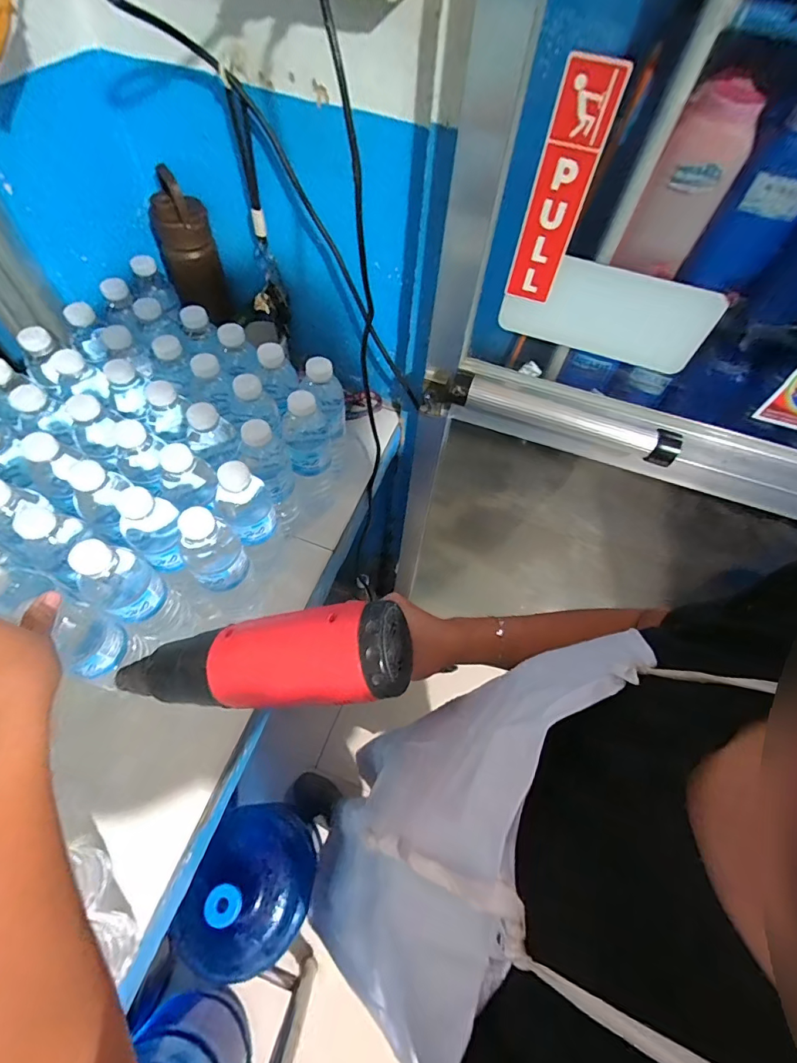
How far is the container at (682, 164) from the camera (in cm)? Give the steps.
Edges: (743, 73), (644, 275)
True size ≈ 55.4 cm
Size in pixels = √((743 − 644)² + (275 − 73)²) = 225 px
Focal length ≈ 440 px
Depth = focal length × true size ÷ size in pixels = 440 × 55.4 ÷ 225 = 108.3 cm
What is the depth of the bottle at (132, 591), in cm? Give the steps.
Edges: (69, 549), (196, 630)
True size ≈ 16.1 cm
Size in pixels = √((196 − 69)² + (630 − 549)²) = 151 px
Depth = focal length × true size ÷ size in pixels = 440 × 16.1 ÷ 151 = 46.9 cm
